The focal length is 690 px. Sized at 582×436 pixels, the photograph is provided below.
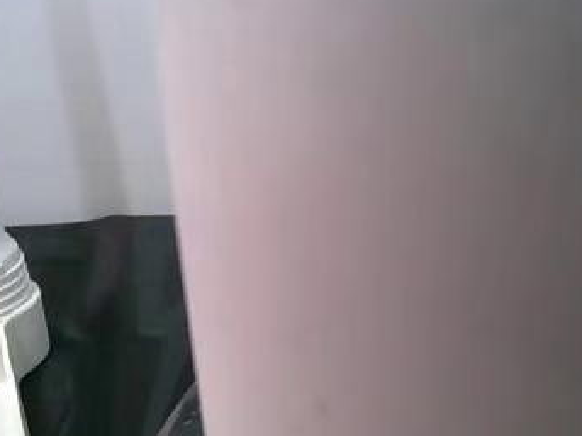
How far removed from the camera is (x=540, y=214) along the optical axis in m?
0.04

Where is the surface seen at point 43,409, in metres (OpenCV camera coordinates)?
(-0.135, 0.105, 0.383)

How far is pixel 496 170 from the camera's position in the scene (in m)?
0.04

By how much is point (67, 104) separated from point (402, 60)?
487 millimetres

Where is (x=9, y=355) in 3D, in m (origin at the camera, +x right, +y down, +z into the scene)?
(-0.143, 0.071, 0.363)

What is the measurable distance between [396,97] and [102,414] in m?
0.36

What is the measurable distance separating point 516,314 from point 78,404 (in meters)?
0.38

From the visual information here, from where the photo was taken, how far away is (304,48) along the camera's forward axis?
0.152ft

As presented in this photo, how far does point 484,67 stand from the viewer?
4.3cm

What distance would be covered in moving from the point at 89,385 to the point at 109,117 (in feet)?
0.63

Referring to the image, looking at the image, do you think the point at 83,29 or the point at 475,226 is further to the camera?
the point at 83,29

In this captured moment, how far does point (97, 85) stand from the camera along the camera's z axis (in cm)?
49.5

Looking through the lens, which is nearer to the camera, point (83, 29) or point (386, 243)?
point (386, 243)

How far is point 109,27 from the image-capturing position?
483 mm

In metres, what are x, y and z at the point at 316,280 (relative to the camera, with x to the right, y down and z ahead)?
(0.002, 0.005, 0.051)

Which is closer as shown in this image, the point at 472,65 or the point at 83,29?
the point at 472,65

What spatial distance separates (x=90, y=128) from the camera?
0.50 m

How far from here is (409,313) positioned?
4.8 cm

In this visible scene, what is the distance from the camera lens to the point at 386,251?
4.8cm

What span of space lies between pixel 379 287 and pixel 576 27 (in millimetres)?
21
